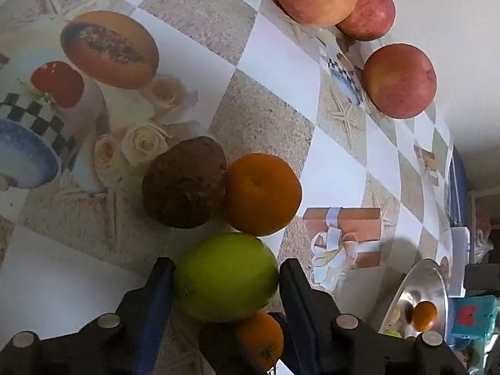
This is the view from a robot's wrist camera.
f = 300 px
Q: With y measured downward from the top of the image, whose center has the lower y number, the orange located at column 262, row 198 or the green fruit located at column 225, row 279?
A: the orange
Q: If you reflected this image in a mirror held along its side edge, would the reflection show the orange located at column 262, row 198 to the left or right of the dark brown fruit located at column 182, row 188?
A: left
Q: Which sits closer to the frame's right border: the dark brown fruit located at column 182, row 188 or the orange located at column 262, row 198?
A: the orange
